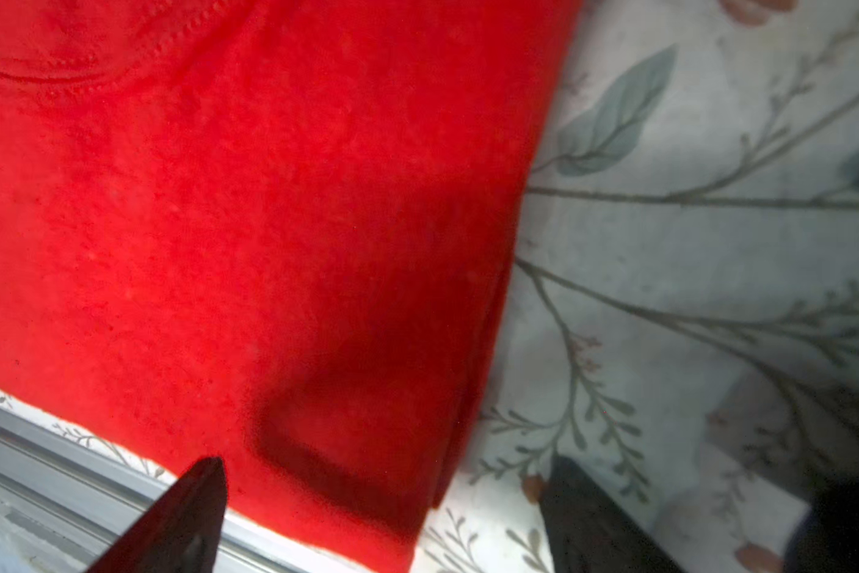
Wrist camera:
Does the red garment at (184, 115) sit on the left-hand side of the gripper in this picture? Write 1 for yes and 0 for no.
1
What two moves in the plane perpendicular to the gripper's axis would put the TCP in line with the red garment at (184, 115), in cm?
Go 4.2 centimeters left and 7.1 centimeters up.
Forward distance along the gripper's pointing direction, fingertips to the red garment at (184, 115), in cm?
3.0 centimeters more.
